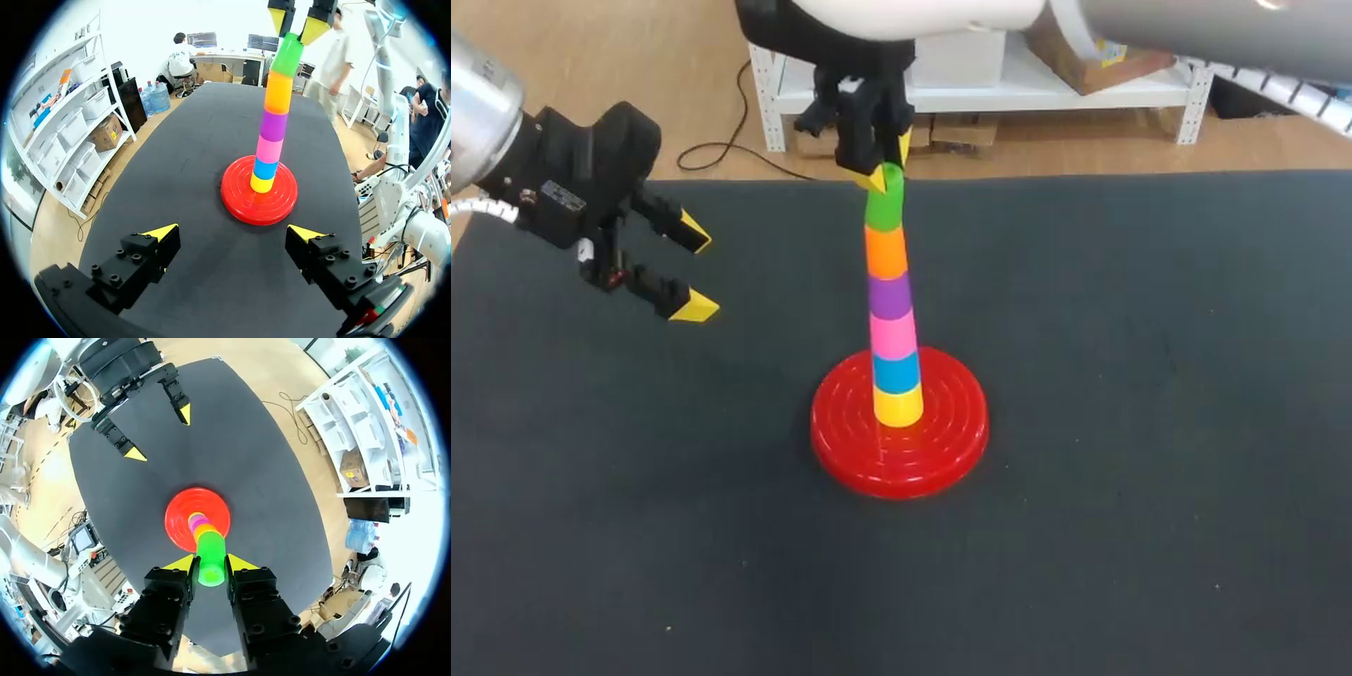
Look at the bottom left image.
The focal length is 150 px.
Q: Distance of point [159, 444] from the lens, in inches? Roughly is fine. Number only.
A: 14
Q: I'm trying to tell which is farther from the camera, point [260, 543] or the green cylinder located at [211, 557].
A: point [260, 543]
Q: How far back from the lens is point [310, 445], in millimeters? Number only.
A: 1237
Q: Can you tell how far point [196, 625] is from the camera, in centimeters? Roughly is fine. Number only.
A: 40
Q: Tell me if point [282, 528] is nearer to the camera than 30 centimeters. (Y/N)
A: N
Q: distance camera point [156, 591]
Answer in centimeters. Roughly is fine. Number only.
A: 7
